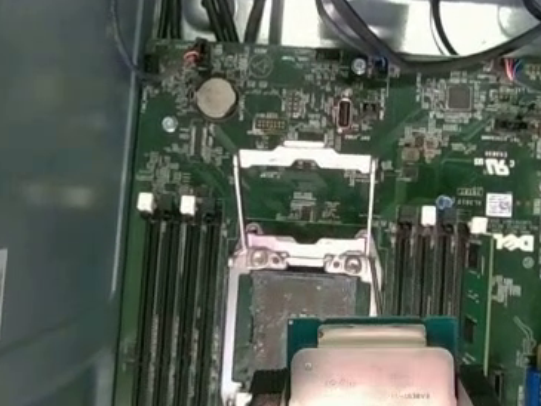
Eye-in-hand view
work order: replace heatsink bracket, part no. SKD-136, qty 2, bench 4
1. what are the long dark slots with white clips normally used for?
holding memory (ram) sticks
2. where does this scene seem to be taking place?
inside an open computer case
3. If you stretched a string from pixel <269, 131> straight to the spot seen at <304, 191>, how long would it be? Give it in inches.
1.4
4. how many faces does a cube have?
a cube has six faces.
5. Tell me the distance from the viewpoint to pixel <269, 131>. Give it in inches.
11.7
6. Check whether the distance from the camera to pixel <498, 304> is below 6 in.
No.
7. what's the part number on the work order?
SKD-136
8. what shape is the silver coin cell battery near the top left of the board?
round, like a disc
9. Find the real distance, not the image one, between pixel <314, 177> and pixel <317, 135>. Give it in inches.
0.8
